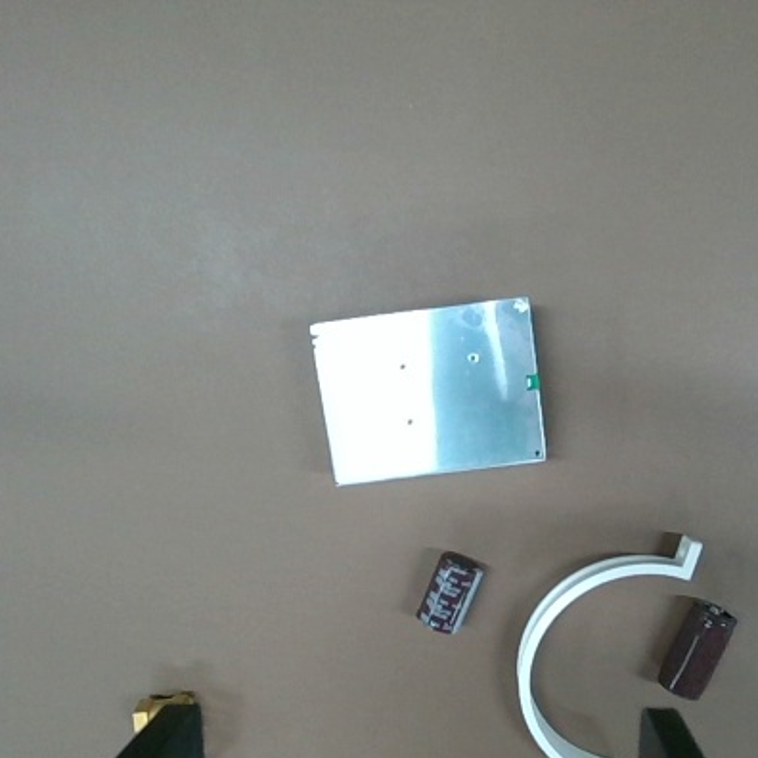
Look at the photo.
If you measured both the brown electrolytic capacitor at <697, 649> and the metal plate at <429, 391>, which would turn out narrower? The brown electrolytic capacitor.
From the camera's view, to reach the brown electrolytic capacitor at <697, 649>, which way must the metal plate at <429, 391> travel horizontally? Right.
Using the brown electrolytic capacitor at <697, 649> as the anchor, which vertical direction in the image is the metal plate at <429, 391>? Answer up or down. Up.
